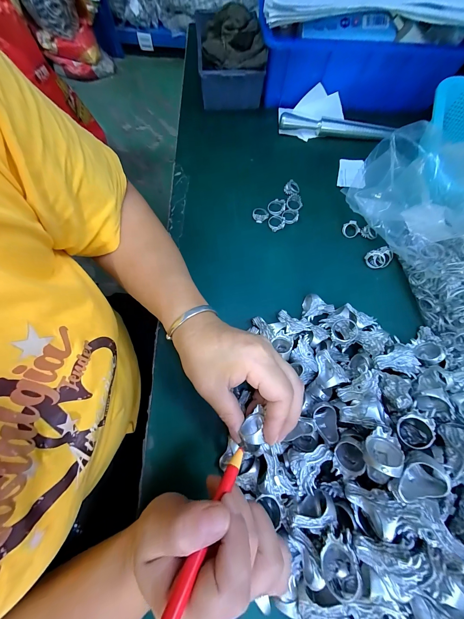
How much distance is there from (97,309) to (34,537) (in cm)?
15.8

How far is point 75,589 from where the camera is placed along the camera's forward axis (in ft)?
0.590

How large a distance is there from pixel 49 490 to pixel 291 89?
53.2cm

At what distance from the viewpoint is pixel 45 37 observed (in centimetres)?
148.9

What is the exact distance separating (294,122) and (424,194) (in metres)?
0.218

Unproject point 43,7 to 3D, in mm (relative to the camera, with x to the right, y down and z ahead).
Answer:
(-1147, -1836, 1444)

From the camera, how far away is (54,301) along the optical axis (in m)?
0.159

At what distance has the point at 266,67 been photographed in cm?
32.2

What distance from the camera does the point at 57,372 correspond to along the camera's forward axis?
0.570 feet

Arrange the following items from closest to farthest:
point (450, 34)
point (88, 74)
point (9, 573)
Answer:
point (9, 573), point (450, 34), point (88, 74)

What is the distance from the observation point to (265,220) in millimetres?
322

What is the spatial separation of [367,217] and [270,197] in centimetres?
12.6

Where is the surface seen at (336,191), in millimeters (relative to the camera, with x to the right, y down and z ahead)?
(151, -170, 343)

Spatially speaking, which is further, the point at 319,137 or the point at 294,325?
the point at 319,137

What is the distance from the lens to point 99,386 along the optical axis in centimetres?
20.1

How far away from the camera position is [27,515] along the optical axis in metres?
0.156

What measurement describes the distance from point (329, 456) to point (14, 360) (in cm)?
24.1

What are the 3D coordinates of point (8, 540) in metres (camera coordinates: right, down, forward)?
(-0.139, 0.143, 0.147)

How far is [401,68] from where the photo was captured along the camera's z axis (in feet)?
1.067

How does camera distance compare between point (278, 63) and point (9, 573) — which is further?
point (278, 63)

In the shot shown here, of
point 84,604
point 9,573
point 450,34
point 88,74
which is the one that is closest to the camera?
point 9,573

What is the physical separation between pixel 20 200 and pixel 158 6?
239.1 centimetres

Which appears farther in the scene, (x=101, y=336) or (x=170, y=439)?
(x=170, y=439)
